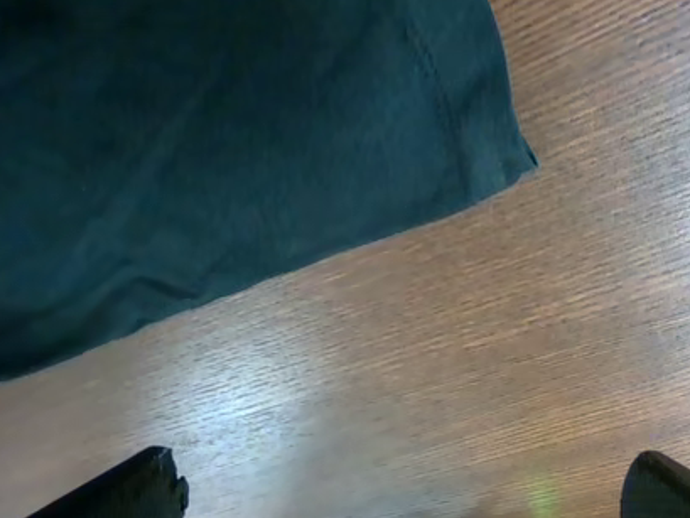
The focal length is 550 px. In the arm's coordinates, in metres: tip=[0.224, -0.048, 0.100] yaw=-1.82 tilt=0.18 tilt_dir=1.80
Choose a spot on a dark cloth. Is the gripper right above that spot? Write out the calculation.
Dark cloth: at (154, 135)
Where the gripper would land: (454, 224)
Gap right in the picture: about -0.107 m
Gap up in the picture: about 0.026 m
Picture right, in the arm's axes = (cos(yaw), sin(yaw)) = (cos(-1.82), sin(-1.82)) = (-0.247, -0.969)
Picture up, in the arm's axes = (-sin(yaw), cos(yaw)) = (0.969, -0.247)
Move = gap right * picture right + gap up * picture up = -0.107 * (-0.247, -0.969) + 0.026 * (0.969, -0.247) = (0.052, 0.097) m
Target = tip + move = (0.224, -0.048) + (0.052, 0.097) = (0.276, 0.049) m
Distance to move = sqrt(0.052^2 + 0.097^2) = 0.110 m
Lined up (within 0.02 m)? 0.110 >= 0.02, so no
